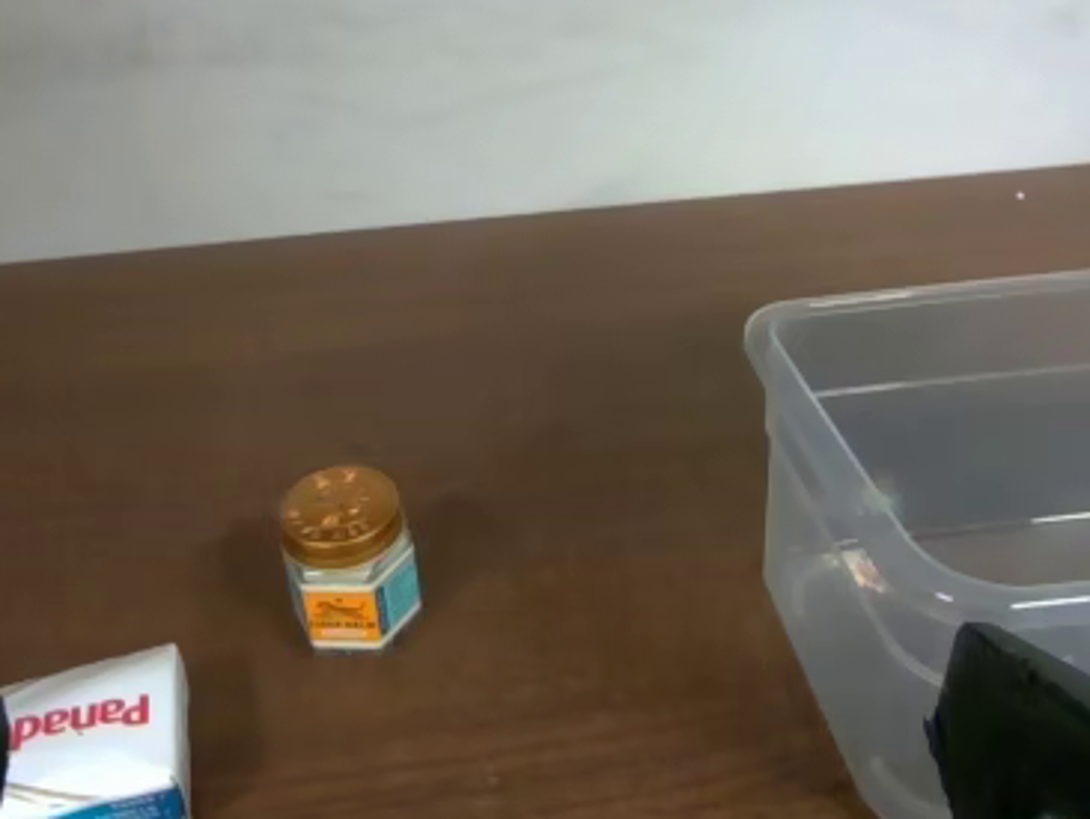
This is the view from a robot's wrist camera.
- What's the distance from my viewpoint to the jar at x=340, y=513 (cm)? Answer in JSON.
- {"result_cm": 29.8}
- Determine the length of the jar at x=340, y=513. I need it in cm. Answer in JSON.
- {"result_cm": 5.9}
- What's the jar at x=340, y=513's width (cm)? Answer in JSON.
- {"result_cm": 3.8}
